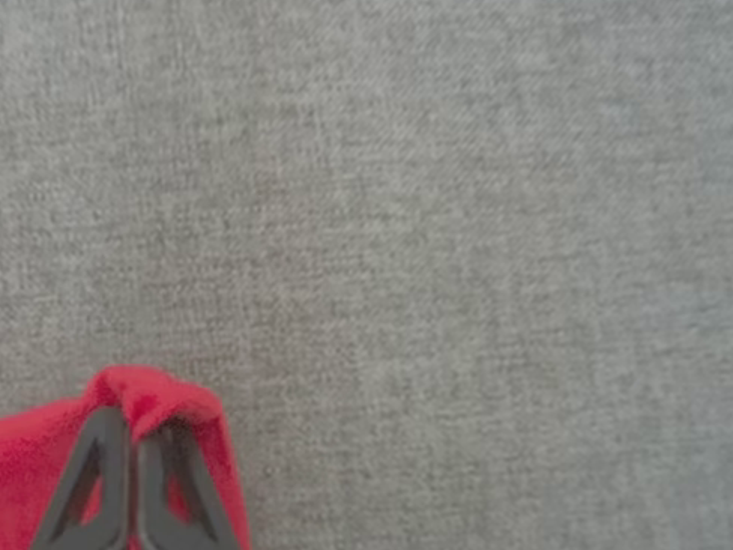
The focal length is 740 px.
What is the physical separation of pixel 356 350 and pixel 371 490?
20 millimetres

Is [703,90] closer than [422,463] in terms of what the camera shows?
No

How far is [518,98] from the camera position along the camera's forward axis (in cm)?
12.3

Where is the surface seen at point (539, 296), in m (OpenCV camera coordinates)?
(0.024, 0.003, 0.116)

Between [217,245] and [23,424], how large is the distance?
39mm

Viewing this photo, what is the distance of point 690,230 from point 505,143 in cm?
2.9

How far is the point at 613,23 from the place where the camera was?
0.129 meters

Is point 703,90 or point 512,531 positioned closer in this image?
point 512,531

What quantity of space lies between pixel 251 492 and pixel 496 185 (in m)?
0.057

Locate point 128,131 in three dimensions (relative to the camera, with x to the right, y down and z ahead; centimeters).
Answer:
(-3.6, -2.2, 11.0)

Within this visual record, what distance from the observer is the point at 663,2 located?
13.2 centimetres

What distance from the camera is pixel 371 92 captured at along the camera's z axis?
0.390 ft

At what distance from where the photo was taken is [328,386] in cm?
10.7

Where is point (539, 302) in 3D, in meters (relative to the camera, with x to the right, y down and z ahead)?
(0.024, 0.004, 0.116)

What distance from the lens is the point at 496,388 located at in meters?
0.112

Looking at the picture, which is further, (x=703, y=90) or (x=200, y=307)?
(x=703, y=90)

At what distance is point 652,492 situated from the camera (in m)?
0.114

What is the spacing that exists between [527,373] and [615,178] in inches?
1.26

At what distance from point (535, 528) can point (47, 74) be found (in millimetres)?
98

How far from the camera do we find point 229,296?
0.351 ft

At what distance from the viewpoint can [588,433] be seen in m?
0.113
